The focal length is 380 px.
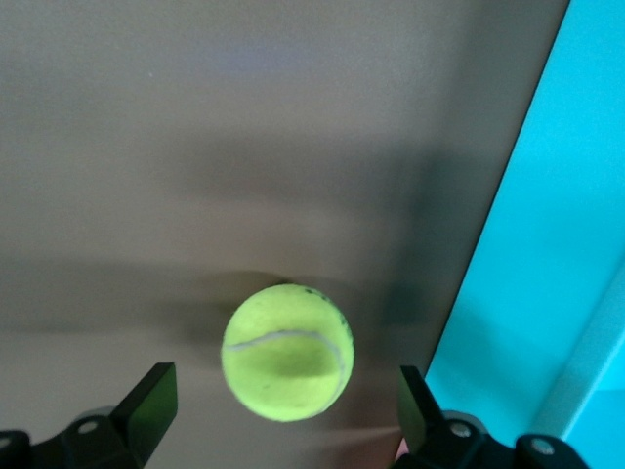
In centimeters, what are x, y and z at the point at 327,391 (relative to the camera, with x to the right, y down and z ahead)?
(0.6, 7.4, 17.9)

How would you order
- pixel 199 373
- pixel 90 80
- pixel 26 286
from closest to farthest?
pixel 90 80, pixel 26 286, pixel 199 373

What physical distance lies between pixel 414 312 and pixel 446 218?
0.214ft

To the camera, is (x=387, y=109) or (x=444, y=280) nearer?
(x=387, y=109)

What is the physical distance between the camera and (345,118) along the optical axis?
0.615 feet

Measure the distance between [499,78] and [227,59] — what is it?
14.1cm

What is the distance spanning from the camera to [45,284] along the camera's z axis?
0.600 feet

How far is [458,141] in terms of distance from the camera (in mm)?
207

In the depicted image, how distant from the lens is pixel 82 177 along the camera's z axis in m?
0.169

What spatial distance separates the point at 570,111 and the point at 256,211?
0.161m

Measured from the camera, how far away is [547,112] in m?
0.194

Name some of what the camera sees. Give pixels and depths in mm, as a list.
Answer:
- tennis ball (288, 353): 170 mm

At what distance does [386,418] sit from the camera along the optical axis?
279 millimetres

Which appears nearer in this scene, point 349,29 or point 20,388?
point 349,29

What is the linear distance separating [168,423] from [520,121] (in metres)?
0.230

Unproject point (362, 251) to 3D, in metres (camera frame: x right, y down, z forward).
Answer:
(0.028, 0.009, 0.219)

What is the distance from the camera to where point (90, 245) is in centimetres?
18.1

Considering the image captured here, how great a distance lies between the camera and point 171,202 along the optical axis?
0.599 feet
